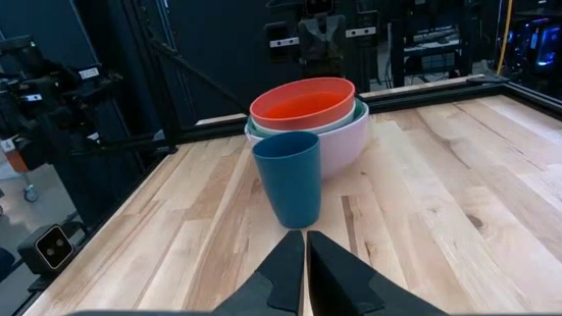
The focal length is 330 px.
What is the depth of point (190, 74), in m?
0.71
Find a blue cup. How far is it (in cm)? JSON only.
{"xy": [296, 176], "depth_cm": 35.9}
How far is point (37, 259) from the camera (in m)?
0.39
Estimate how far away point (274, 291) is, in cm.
6.4
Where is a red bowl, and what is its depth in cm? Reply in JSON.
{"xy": [309, 102], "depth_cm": 52.9}
